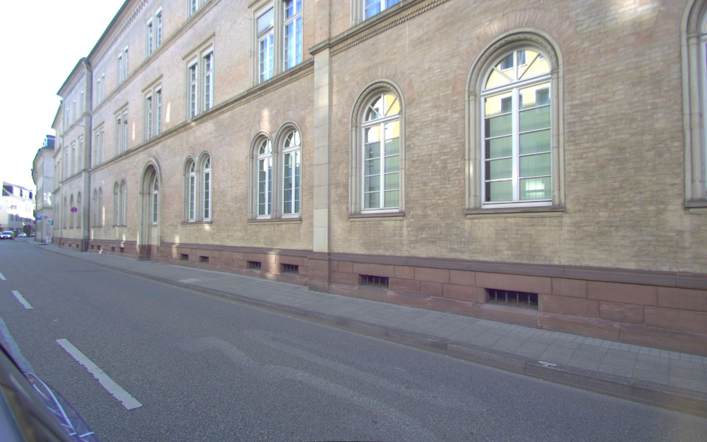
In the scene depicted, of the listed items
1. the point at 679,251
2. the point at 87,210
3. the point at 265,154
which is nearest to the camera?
the point at 679,251

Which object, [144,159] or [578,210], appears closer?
[578,210]

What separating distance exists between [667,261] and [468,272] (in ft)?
8.51

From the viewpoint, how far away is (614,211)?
5015mm

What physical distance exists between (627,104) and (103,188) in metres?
28.7

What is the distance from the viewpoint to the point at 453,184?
21.8ft

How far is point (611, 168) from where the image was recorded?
504 cm

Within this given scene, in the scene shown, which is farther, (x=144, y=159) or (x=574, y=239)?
(x=144, y=159)

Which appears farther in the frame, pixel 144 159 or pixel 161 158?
pixel 144 159

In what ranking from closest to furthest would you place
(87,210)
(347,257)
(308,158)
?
(347,257)
(308,158)
(87,210)

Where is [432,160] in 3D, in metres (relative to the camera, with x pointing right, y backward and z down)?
(1.62, -6.98, -1.10)

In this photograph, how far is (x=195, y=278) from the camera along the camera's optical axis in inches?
463

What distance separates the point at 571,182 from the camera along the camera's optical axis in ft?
17.5

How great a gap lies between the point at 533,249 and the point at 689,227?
1.81m

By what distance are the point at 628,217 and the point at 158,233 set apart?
17.8 m

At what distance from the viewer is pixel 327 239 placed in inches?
347

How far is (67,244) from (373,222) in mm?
33580

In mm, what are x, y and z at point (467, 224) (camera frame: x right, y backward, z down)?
(2106, -6480, 75)

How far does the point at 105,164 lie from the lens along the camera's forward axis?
24194mm

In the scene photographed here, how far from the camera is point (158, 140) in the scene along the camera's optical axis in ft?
58.5

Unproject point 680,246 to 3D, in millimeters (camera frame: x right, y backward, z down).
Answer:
(4102, -4533, 317)

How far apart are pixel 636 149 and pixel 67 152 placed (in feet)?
133

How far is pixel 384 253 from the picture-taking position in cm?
770
